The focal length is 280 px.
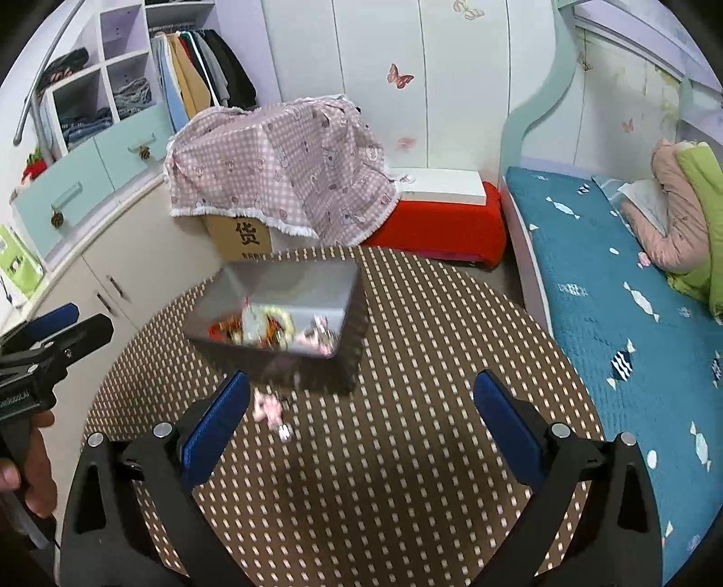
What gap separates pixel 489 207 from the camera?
1.057 m

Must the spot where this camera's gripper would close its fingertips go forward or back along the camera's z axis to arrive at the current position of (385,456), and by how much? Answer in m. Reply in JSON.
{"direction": "forward", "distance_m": 0.050}

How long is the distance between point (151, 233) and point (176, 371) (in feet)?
2.655

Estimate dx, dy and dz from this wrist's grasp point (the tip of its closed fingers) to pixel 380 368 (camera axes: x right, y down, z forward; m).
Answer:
(0.015, 0.026, 0.104)

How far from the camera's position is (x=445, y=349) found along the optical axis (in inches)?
9.31

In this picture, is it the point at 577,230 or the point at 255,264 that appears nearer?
the point at 255,264

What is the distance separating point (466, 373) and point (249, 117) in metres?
1.112

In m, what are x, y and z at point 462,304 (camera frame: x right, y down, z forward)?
(0.102, 0.010, 0.269)

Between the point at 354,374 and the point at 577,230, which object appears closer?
the point at 354,374

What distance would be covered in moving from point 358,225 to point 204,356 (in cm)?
106.0

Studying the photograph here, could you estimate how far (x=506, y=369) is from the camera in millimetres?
212

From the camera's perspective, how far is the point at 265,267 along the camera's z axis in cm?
25.2

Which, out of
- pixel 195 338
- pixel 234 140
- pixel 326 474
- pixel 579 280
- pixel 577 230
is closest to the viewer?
pixel 326 474

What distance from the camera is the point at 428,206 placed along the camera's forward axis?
110.6 cm

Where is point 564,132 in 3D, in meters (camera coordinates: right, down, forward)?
(0.977, -0.784, 0.899)

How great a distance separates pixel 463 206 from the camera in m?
1.073

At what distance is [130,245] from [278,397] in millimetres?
888

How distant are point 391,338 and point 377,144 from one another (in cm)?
107.5

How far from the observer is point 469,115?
41.05 inches

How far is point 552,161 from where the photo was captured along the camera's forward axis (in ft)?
3.389

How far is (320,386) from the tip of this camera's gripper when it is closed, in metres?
0.094

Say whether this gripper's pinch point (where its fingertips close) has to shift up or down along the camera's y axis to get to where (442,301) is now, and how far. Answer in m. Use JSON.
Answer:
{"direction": "up", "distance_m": 0.030}

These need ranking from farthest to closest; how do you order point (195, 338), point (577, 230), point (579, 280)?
point (577, 230), point (579, 280), point (195, 338)

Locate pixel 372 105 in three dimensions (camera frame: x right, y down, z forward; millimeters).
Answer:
(53, -920, 1130)

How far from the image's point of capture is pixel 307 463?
0.593 ft

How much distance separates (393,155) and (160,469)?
1487 mm

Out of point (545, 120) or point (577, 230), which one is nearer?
point (577, 230)
